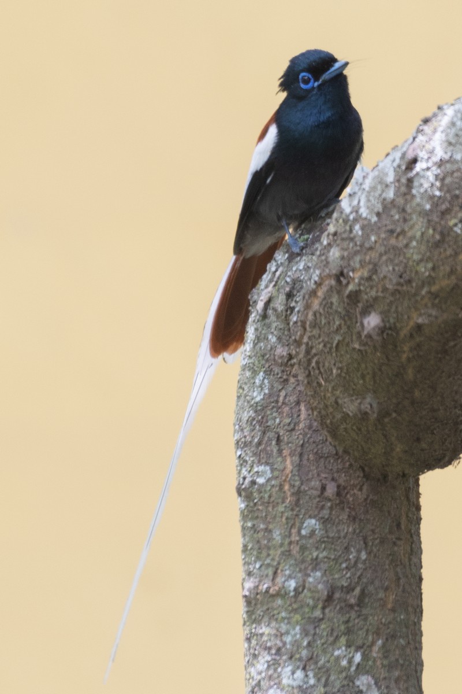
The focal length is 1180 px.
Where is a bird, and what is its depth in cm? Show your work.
Position in the image: (274, 214)
Endpoints: (110, 665), (337, 63)
Span in pixels = √((337 - 110)² + (665 - 63)²) = 643 px
True span ≈ 33.5 cm
Depth = focal length · true span / span in pixels = 1180 · 33.5 / 643 = 61.5 cm
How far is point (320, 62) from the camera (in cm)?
62.6
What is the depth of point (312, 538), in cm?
51.0
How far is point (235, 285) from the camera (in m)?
0.612
